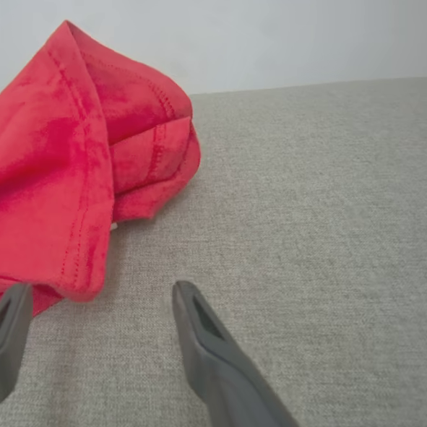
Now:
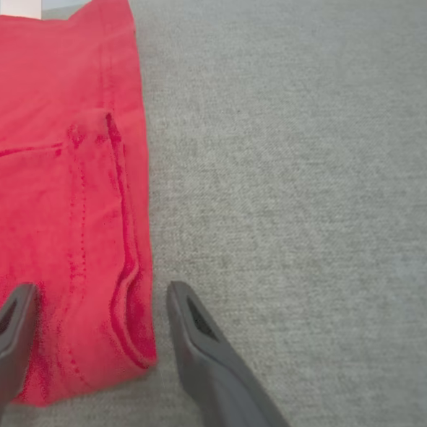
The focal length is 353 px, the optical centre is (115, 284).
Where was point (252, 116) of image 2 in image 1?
[331, 177]
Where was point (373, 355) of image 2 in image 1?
out of view
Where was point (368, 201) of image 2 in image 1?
[423, 232]
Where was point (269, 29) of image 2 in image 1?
[332, 119]
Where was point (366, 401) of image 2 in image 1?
out of view
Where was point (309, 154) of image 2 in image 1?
[377, 202]
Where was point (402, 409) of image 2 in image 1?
out of view
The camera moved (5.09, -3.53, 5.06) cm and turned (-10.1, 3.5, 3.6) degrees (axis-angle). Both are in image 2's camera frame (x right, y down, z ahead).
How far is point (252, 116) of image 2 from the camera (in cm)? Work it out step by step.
Same point in image 1: (331, 177)
Lens distortion: small
Without the rotation = (331, 177) rotated by (10.1, -3.5, -3.6) degrees = (308, 96)
Disparity in x = 308 - 252 = 56 px
Pixels from centre = 308 - 115 = 193 px
Depth = (focal length · move right - pixels from centre · move ahead) / disparity = (353 · 5.09 - 193 · 5.06) / 56 = (1796.77 - 976.58) / 56 = 820.19 / 56 = 14.6 cm
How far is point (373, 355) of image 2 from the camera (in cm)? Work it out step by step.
Same point in image 1: out of view, so can't triangulate
Depth ≈ 8.8 cm
